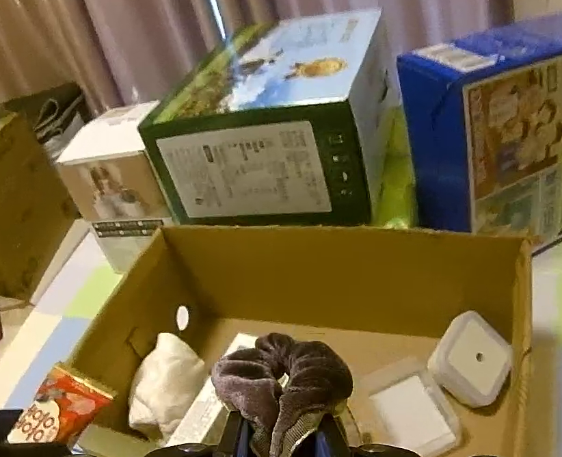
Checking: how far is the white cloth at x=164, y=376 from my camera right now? It's roughly 42.4 centimetres from the lens.
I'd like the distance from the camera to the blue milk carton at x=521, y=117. It's roughly 41.2 centimetres from the lens.
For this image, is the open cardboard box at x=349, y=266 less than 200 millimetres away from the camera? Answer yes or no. No
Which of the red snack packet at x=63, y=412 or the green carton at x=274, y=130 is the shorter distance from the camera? Closer: the red snack packet
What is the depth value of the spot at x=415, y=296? Somewhere near 43.4 centimetres.
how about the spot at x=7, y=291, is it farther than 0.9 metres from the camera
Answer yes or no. Yes
